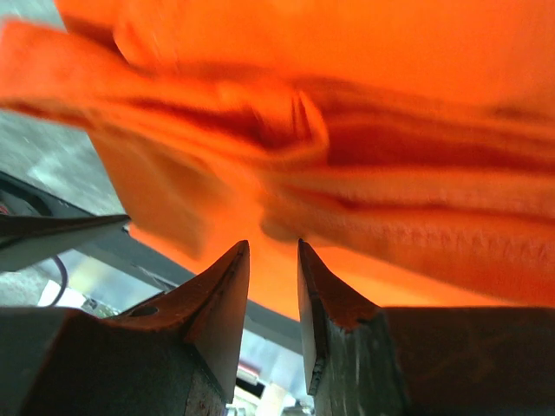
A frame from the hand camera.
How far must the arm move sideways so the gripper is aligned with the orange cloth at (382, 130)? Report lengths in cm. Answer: 3.4 cm right
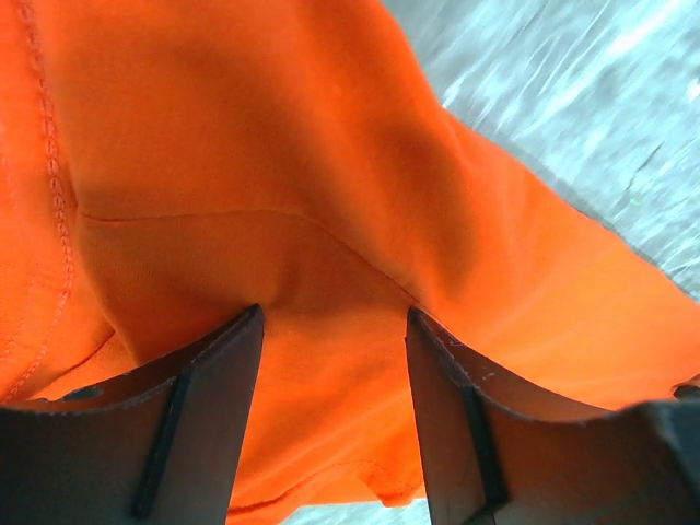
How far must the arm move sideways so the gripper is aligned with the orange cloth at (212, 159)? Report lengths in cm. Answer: 3.0 cm left
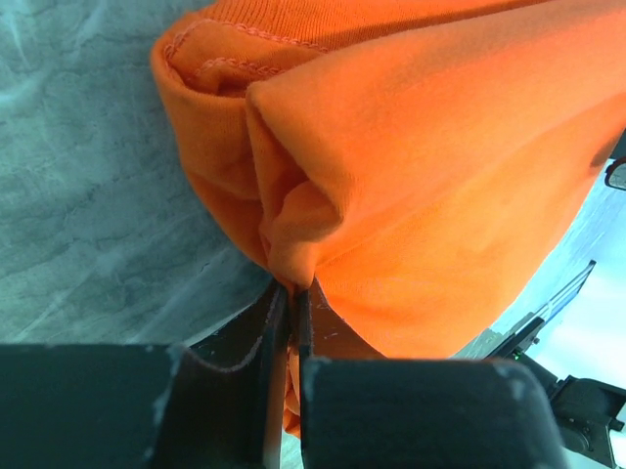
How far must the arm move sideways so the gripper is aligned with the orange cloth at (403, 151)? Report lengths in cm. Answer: 3.2 cm right
